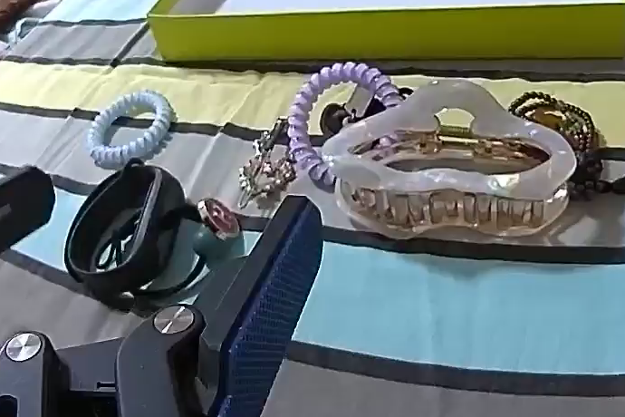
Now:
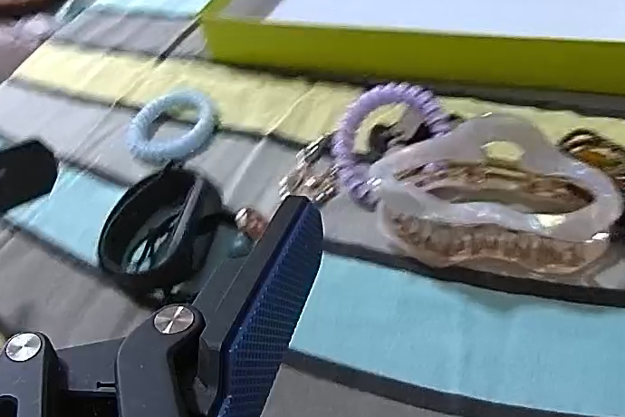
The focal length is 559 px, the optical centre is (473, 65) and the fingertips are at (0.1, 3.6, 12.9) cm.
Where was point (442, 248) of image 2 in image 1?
[403, 219]
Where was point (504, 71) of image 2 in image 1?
[452, 43]
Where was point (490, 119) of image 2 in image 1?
[441, 87]
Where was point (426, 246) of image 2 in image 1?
[386, 219]
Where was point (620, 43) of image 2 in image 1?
[565, 5]
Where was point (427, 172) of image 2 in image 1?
[382, 146]
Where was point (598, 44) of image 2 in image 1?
[543, 8]
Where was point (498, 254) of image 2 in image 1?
[459, 221]
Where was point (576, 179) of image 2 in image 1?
[530, 139]
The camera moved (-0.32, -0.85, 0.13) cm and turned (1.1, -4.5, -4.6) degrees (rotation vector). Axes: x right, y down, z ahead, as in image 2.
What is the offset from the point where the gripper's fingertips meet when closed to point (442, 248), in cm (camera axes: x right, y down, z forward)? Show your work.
Match in image 1: (403, 219)
Lens distortion: too large to triangulate
Estimated depth ≈ 19.7 cm
Right of the camera ≈ -1.1 cm
Down from the camera ≈ 6.7 cm
From the fingertips = (right, down, depth) - fingertips = (-1.1, 6.7, 19.7) - (0.1, 3.6, 12.9) = (-1.2, 3.1, 6.8) cm
Between the fingers? no
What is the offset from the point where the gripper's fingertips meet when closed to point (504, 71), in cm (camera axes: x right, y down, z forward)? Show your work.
Match in image 1: (452, 43)
Lens distortion: small
Corrected for the turn = (452, 43) rotated by (-1.1, 4.5, 4.6) degrees = (497, 54)
Shift in y = 54 - 71 = -17 px
Pixels from centre = 54 - 65 = -11 px
Depth = (focal length * move down - pixels from centre * move ahead) / shift = (559 * (-0.85) - (-11) * 0.13) / (-17) = (-475.15 - (-1.43)) / (-17) = -473.72 / (-17) = 27.9 cm
Right of the camera = (x - centre x) * depth / focal length = (504 - 473) * 27.9 / 559 = 1.5 cm
Down from the camera = (y - centre y) * depth / focal length = (71 - 65) * 27.9 / 559 = 0.3 cm
From the fingertips = (right, down, depth) - fingertips = (1.5, 0.3, 27.9) - (0.1, 3.6, 12.9) = (1.4, -3.3, 15.0) cm
Between the fingers? no
